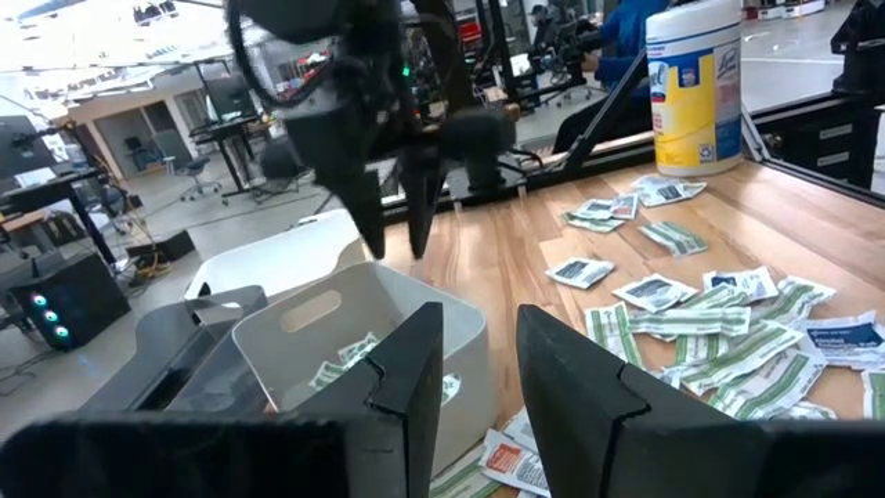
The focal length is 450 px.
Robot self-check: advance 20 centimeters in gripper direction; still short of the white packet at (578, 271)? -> Yes
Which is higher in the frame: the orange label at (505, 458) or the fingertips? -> The fingertips
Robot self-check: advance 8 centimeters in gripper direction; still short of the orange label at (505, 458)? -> Yes
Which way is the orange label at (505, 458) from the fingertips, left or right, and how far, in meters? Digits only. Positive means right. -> +0.025
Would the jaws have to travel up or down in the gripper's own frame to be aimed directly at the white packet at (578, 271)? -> down
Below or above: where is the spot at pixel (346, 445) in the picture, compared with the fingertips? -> Below
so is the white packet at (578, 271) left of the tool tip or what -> No
